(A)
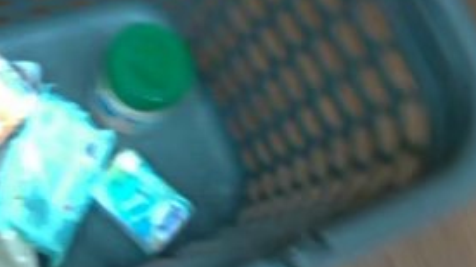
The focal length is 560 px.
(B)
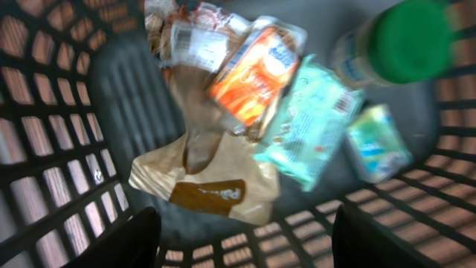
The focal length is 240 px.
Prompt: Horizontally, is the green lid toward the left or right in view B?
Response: right

